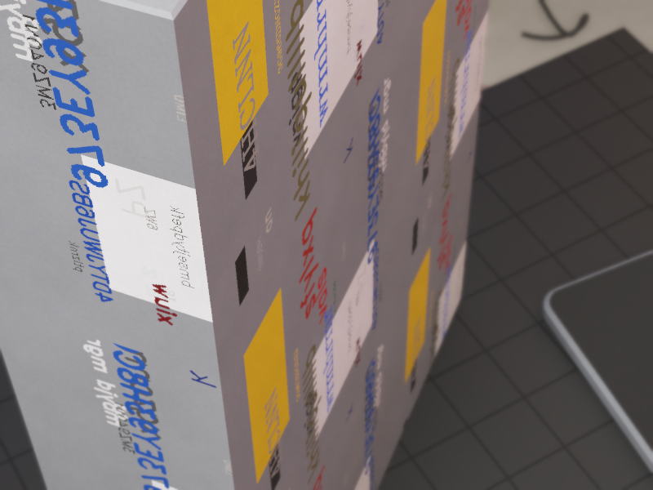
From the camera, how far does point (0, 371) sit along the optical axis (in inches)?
22.74

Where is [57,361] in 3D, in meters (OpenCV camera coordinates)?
(-0.064, 0.027, 0.332)

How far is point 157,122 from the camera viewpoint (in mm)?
250

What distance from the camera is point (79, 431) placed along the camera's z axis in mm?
355

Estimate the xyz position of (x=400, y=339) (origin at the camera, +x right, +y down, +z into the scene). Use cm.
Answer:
(2.6, 3.3, 49.4)

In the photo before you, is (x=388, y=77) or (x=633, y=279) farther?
(x=633, y=279)

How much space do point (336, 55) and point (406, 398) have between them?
246 mm

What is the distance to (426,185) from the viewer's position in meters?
0.460

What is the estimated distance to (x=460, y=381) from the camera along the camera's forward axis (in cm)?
57.1

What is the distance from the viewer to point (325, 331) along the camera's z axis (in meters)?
0.387

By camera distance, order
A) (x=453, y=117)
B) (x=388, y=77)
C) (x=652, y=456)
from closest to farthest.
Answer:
1. (x=388, y=77)
2. (x=453, y=117)
3. (x=652, y=456)

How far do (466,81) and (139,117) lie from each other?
9.40 inches

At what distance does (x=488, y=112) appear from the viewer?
2.195 ft

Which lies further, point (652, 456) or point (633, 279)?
point (633, 279)

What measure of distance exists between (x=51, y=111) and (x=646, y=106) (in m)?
0.460

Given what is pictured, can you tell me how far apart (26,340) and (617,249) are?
0.347 m

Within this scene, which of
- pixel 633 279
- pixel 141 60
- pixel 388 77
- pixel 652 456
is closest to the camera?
pixel 141 60

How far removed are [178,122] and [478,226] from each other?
1.272 feet

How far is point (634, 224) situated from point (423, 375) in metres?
0.130

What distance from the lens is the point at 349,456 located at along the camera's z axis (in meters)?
0.470

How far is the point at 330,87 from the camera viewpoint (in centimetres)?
32.4

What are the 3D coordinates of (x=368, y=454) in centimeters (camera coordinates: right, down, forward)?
(1.5, 7.5, 50.0)

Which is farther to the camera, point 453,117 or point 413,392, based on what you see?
point 413,392
